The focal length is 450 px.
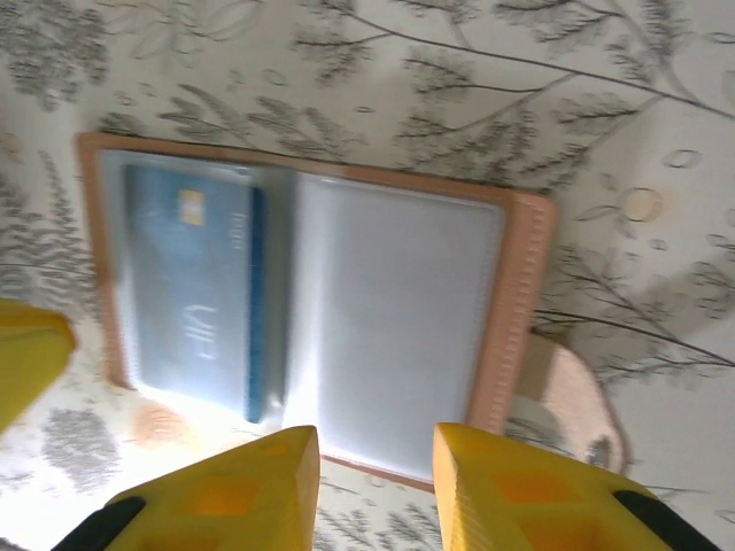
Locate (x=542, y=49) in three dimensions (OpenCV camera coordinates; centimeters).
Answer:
(4.3, -5.6, 11.0)

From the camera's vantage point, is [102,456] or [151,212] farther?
[102,456]

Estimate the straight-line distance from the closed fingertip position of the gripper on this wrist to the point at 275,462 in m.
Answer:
0.026

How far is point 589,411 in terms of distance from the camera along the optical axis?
0.135m

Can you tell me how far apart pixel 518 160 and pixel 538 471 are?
0.263 ft

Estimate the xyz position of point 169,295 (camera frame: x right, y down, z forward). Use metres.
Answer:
(-0.071, 0.007, 0.157)

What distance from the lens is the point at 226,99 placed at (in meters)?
0.140

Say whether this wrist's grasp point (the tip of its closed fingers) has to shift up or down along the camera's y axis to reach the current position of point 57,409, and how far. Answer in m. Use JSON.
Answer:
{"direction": "down", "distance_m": 0.030}

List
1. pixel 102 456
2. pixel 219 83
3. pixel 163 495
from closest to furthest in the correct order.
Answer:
pixel 163 495, pixel 219 83, pixel 102 456

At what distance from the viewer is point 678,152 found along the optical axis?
10.8 cm

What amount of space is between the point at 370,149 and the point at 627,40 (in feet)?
0.226

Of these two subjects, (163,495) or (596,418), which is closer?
(163,495)

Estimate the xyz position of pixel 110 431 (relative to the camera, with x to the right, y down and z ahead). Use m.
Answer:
(-0.123, 0.074, 0.210)

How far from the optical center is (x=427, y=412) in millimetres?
143

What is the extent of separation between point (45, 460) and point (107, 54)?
21.1cm

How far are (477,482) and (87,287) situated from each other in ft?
0.592

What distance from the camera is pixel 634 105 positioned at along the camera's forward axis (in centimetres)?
10.8

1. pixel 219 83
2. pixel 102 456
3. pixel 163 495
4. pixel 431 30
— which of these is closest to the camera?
pixel 163 495

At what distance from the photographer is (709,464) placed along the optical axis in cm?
12.9

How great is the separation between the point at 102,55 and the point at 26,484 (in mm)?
239

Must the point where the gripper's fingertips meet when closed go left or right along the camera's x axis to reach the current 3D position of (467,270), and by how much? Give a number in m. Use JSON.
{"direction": "right", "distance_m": 0.026}

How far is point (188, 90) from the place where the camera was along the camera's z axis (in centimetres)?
14.3

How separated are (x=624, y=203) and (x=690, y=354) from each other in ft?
0.151

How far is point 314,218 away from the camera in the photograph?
0.436 ft

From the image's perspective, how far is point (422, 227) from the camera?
127 mm

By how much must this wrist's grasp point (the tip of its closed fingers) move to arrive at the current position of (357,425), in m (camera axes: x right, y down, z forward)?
(-0.006, 0.015, 0.057)

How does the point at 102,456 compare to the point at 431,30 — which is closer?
the point at 431,30
